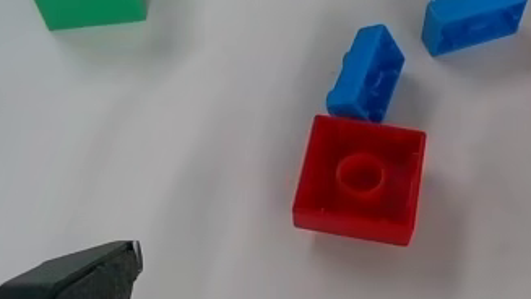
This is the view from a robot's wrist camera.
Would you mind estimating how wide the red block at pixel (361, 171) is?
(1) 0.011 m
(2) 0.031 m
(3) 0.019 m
(2) 0.031 m
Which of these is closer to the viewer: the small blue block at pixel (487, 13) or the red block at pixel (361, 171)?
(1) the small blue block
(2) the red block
(2) the red block
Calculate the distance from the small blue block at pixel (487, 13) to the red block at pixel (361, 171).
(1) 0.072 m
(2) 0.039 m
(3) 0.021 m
(1) 0.072 m
